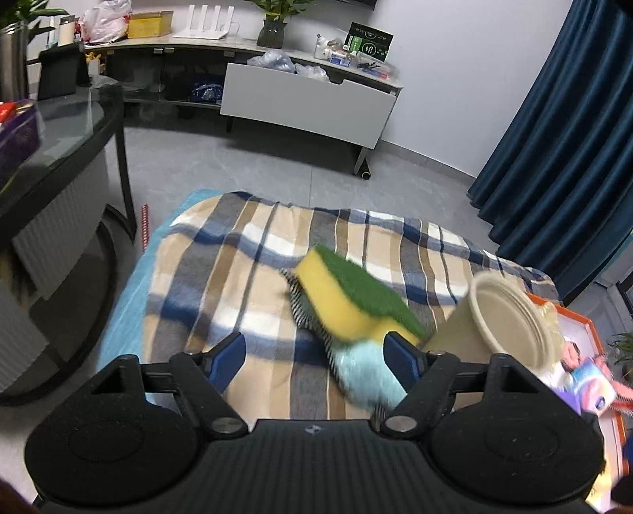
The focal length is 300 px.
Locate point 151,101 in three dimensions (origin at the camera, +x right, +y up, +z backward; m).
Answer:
(-0.708, 0.729, -0.979)

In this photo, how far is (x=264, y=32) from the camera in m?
0.896

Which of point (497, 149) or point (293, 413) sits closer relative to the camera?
point (293, 413)

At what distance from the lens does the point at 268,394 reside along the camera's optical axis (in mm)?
195

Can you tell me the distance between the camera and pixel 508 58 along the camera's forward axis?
3.345 feet

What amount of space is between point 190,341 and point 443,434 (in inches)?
7.14

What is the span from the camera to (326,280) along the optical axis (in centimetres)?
19.8

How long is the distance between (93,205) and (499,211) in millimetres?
1660

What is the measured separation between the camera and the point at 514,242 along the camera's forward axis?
112.6 centimetres

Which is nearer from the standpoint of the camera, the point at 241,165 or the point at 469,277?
the point at 469,277

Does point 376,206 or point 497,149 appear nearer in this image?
point 376,206

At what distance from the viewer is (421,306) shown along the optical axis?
303 mm

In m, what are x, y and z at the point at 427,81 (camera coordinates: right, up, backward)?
(0.580, 0.979, -1.233)

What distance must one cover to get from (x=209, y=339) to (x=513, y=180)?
154.1 cm

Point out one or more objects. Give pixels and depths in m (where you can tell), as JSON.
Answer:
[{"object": "glass table", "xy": [52, 138]}, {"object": "beige cup", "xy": [503, 320], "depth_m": 0.203}, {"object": "light-blue fluffy sock", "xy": [364, 368], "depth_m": 0.192}, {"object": "plaid blanket", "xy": [237, 269], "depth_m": 0.256}]

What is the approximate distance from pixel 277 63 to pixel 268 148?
43.8 cm

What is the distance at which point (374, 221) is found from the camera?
0.361 m

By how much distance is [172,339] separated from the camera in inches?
6.88
